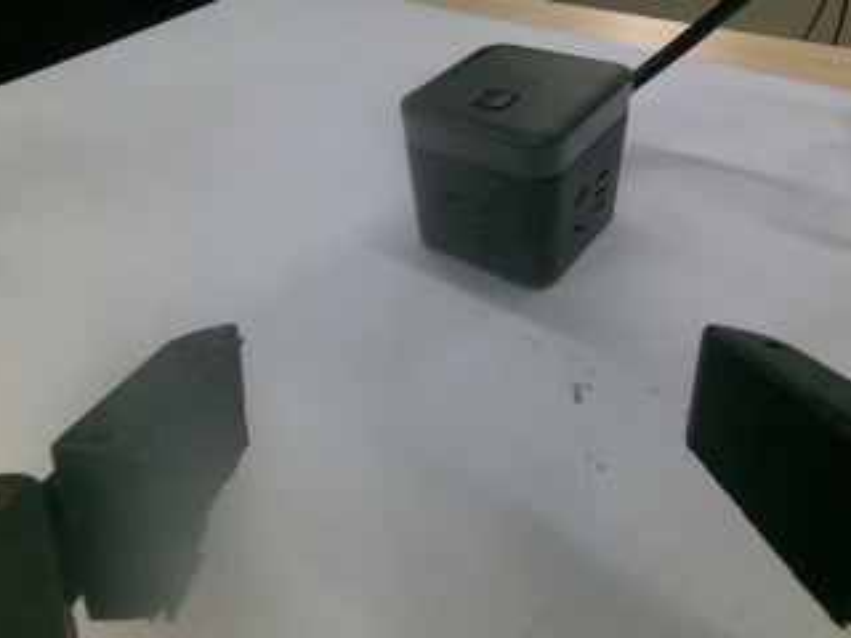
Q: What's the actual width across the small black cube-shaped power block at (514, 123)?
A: Approximately 7.4 centimeters.
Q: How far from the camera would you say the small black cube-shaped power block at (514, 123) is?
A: Roughly 16.8 centimeters.
